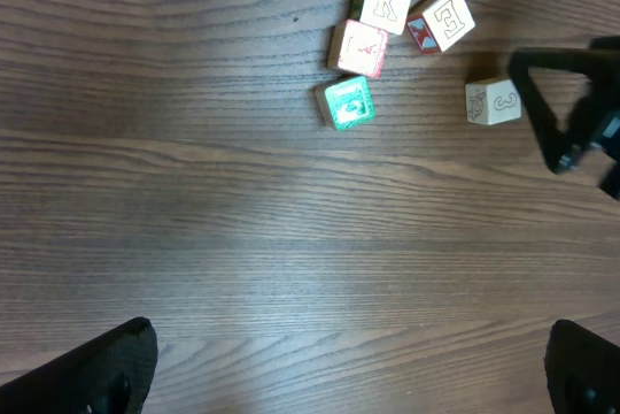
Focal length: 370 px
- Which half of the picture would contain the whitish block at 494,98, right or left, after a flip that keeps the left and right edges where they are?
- right
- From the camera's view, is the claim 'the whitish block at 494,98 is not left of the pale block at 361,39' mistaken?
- no
